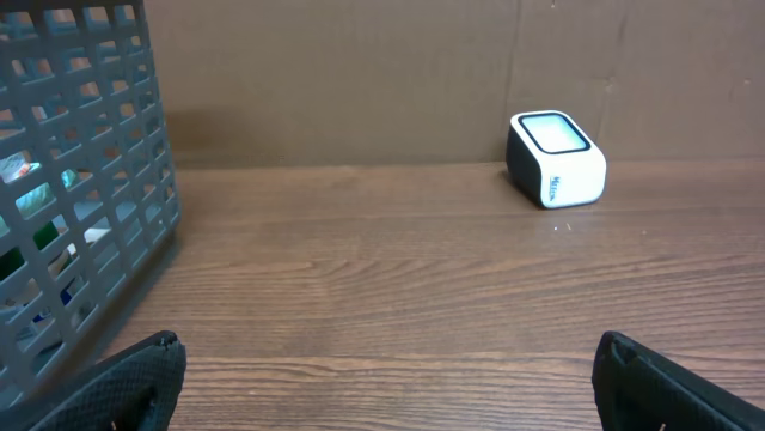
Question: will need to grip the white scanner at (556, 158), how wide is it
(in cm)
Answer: It measures about 12.1 cm.

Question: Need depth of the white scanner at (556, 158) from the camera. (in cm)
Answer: Roughly 46.5 cm from the viewpoint.

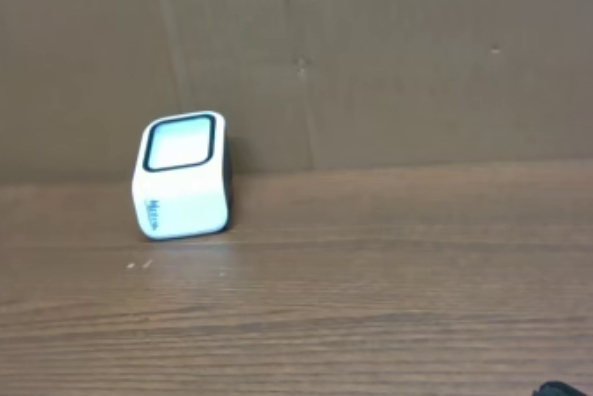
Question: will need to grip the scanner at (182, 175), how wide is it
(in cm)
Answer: It measures about 9.4 cm.

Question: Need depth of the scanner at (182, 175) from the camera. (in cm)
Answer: Roughly 54.4 cm from the viewpoint.

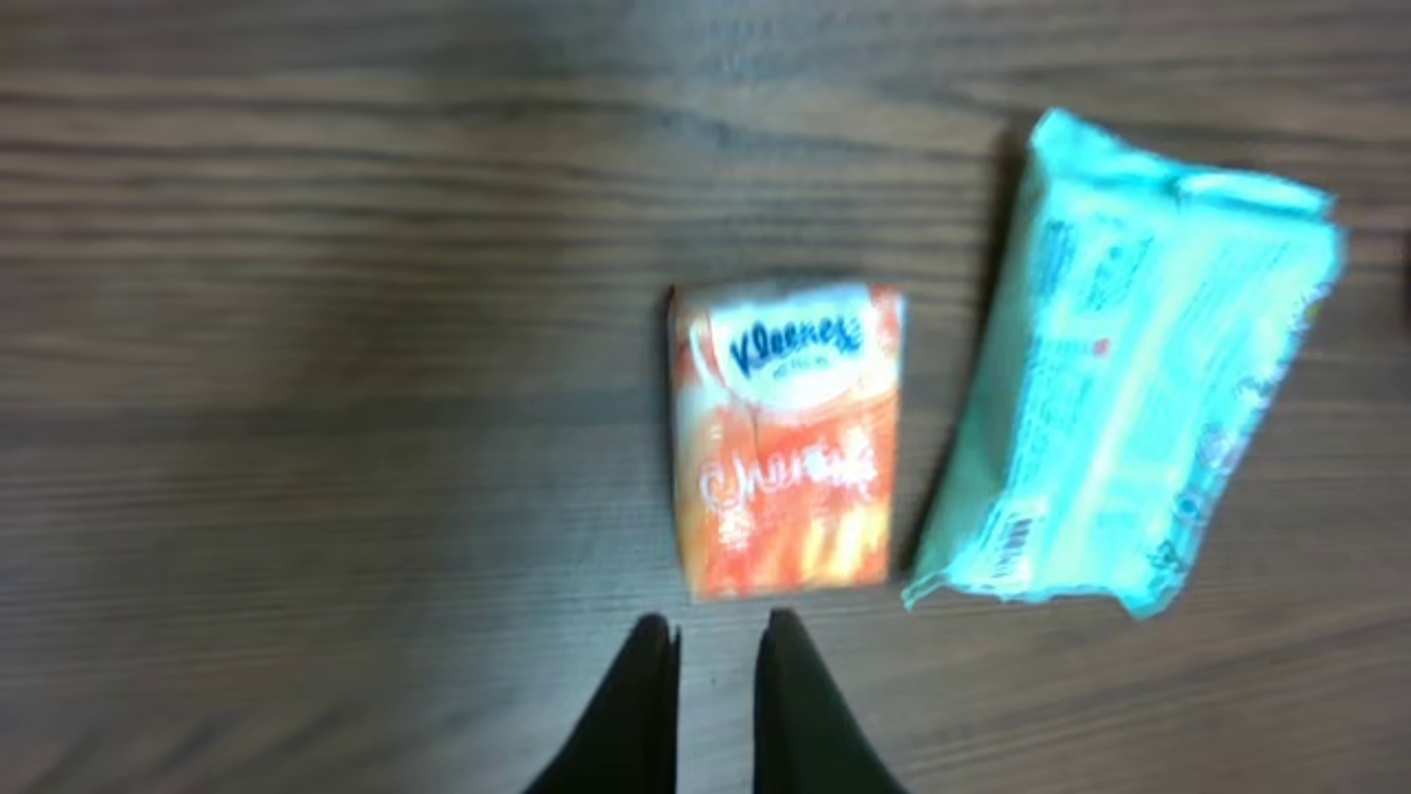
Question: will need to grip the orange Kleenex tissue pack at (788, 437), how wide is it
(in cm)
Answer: It measures about 5.3 cm.

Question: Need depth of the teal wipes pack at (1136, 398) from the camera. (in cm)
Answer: Roughly 17.7 cm from the viewpoint.

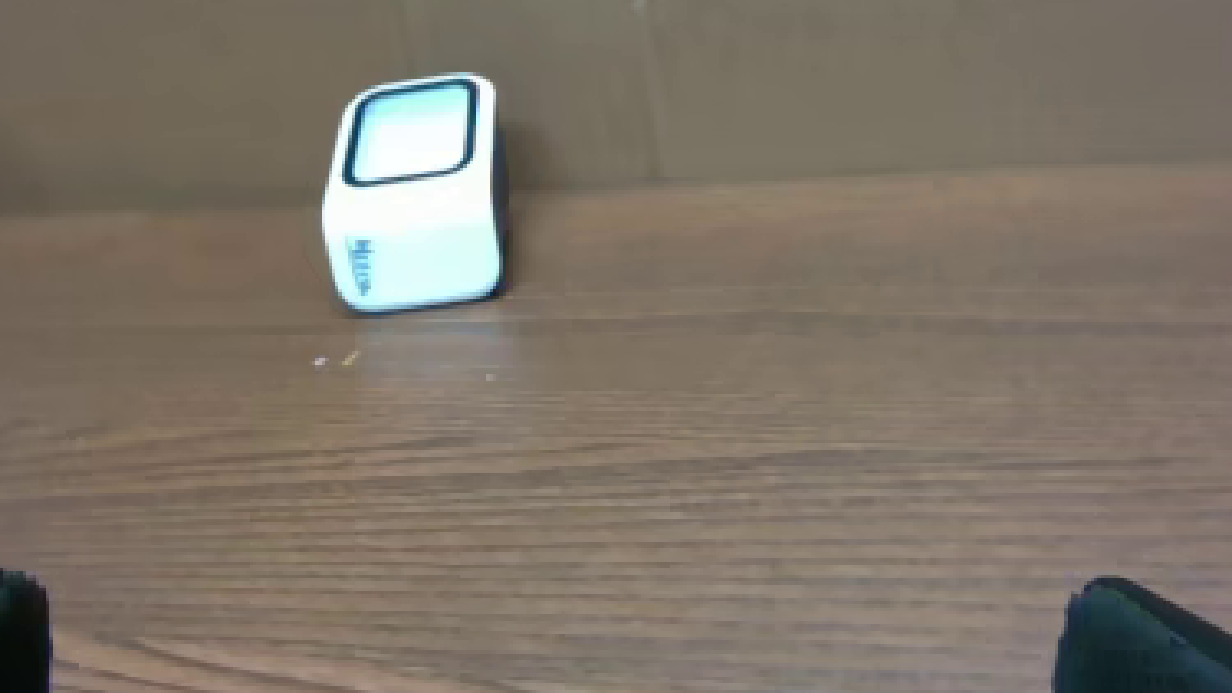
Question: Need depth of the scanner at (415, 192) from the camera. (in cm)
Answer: Roughly 54.4 cm from the viewpoint.

